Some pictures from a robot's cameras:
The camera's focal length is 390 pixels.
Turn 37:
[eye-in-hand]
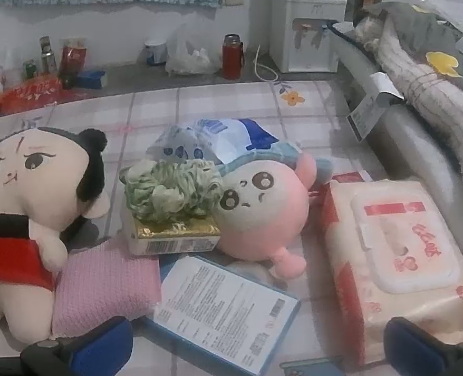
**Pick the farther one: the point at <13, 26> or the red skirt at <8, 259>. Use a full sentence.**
Looking at the point at <13, 26> and the red skirt at <8, 259>, the one further back is the point at <13, 26>.

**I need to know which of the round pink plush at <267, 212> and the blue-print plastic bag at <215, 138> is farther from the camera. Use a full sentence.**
In this photo, of the round pink plush at <267, 212> and the blue-print plastic bag at <215, 138>, the more distant one is the blue-print plastic bag.

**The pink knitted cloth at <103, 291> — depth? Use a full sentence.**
Looking through the camera, the pink knitted cloth at <103, 291> is about 30.0 cm away.

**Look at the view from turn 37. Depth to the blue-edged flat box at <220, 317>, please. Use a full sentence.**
The depth of the blue-edged flat box at <220, 317> is 29.5 cm.

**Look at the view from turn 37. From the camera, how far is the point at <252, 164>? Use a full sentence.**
From the look of it, the point at <252, 164> is 36.3 cm from the camera.

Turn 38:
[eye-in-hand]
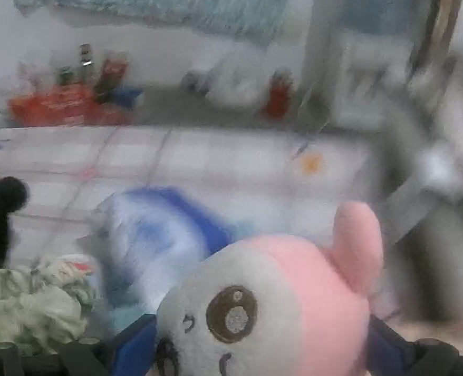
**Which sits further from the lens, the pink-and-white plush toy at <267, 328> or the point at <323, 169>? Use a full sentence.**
Between the point at <323, 169> and the pink-and-white plush toy at <267, 328>, the more distant from the lens is the point at <323, 169>.

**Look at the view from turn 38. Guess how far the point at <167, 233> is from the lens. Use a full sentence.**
The range from the camera to the point at <167, 233> is 24.5 cm.

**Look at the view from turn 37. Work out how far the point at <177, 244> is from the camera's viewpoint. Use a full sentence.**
The camera's distance to the point at <177, 244> comes out to 32.0 cm.

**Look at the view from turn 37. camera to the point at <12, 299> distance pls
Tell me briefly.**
The depth of the point at <12, 299> is 28.9 cm.

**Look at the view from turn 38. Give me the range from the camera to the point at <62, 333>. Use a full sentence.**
From the lens, the point at <62, 333> is about 16.3 cm away.

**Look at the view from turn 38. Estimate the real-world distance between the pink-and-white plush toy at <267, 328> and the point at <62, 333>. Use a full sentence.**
Taking depth into account, the pink-and-white plush toy at <267, 328> and the point at <62, 333> are 11.5 cm apart.

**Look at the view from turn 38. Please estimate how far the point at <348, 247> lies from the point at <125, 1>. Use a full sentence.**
The Euclidean distance from the point at <348, 247> to the point at <125, 1> measures 174.5 cm.

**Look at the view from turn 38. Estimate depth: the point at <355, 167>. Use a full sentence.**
Looking through the camera, the point at <355, 167> is about 44.1 cm away.

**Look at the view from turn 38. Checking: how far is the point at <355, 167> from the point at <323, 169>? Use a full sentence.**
The point at <355, 167> and the point at <323, 169> sit about 3.9 cm from each other.

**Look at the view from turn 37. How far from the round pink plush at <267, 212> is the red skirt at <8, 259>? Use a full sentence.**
distance from the red skirt at <8, 259> to the round pink plush at <267, 212> is roughly 22.8 cm

